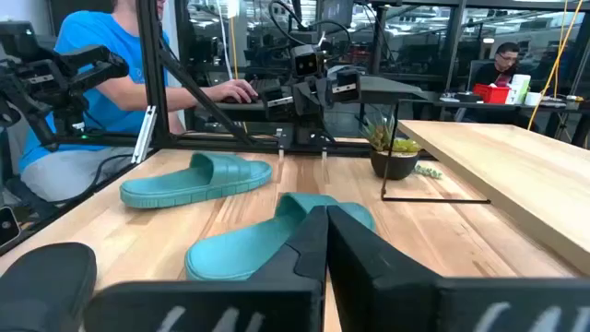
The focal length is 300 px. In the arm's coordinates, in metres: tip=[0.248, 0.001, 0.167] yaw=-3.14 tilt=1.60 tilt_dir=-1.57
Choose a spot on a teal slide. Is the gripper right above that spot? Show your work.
Teal slide: pixel (222, 175)
Spot straight below the gripper: below the picture
Offset right in the picture ≈ -0.138 m
Offset up in the picture ≈ 0.377 m
Picture right, in the arm's axes = (cos(yaw), sin(yaw)) = (cos(-3.14), sin(-3.14)) = (-1.000, -0.002)
Picture up, in the arm's axes = (-sin(yaw), cos(yaw)) = (0.002, -1.000)
Move = offset right · picture right + offset up · picture up = -0.138 · (-1.000, -0.002) + 0.377 · (0.002, -1.000) = (0.139, -0.377) m
Target = tip + move = (0.248, 0.001) + (0.139, -0.377) = (0.387, -0.376) m
Distance to move = √(0.139² + (-0.377)²) = 0.402 m
Lined up (within 0.02 m)? 0.402 ≥ 0.02, so no
